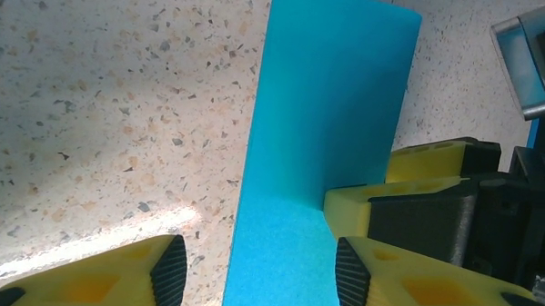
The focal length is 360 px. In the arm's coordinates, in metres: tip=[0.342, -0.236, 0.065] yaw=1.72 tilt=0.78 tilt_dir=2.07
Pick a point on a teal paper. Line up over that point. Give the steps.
Teal paper: at (339, 50)
Going straight down, the gripper lands at: (163, 190)
Error right in the image ≈ 0.092 m
Error up in the image ≈ 0.050 m
Image right, in the arm's axes = (cos(yaw), sin(yaw)) = (cos(1.72), sin(1.72)) = (-0.149, 0.989)
Image up, in the arm's axes = (-sin(yaw), cos(yaw)) = (-0.989, -0.149)
Move = error right × image right + error up × image up = 0.092 × (-0.149, 0.989) + 0.050 × (-0.989, -0.149) = (-0.063, 0.084) m
Goal = tip + move = (0.342, -0.236) + (-0.063, 0.084) = (0.279, -0.152) m
Length of the move = √((-0.063)² + 0.084²) = 0.105 m
Lined up before moving (within 0.02 m)? 0.105 ≥ 0.02, so no
